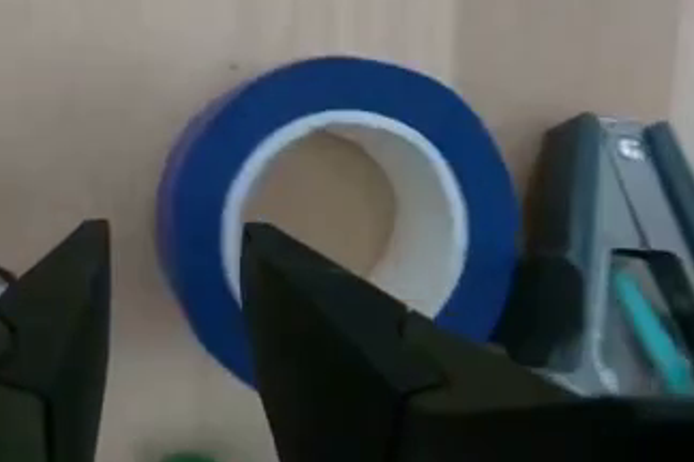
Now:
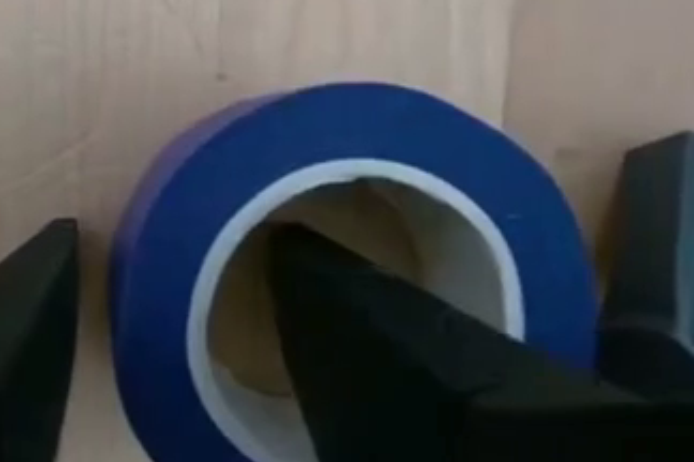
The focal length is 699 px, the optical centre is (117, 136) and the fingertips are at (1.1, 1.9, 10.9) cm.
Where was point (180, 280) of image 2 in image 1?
[212, 208]
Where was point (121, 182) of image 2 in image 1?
[163, 139]
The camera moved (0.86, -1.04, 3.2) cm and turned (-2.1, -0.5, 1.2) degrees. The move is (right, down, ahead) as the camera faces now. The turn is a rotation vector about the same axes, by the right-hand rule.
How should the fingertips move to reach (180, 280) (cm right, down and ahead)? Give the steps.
In image 1: (212, 208)
Lens distortion: small
Without the rotation = (212, 208) rotated by (2.1, 0.5, -1.2) degrees = (219, 180)
Parallax in y = 180 - 280 = -100 px
Pixels from centre = 180 - 136 = 44 px
Depth = (focal length · move down - pixels from centre · move ahead) / parallax = (699 · (-1.04) - 44 · 3.2) / (-100) = (-726.96 - 140.8) / (-100) = -867.76 / (-100) = 8.7 cm
Right of the camera = (x - centre x) · depth / focal length = (180 - 117) · 8.7 / 699 = 0.8 cm
Down from the camera = (y - centre y) · depth / focal length = (280 - 136) · 8.7 / 699 = 1.8 cm
Offset = (right, down, depth) - fingertips = (0.8, 1.8, 8.7) - (1.1, 1.9, 10.9) = (-0.3, -0.1, -2.2) cm
Between the fingers? yes
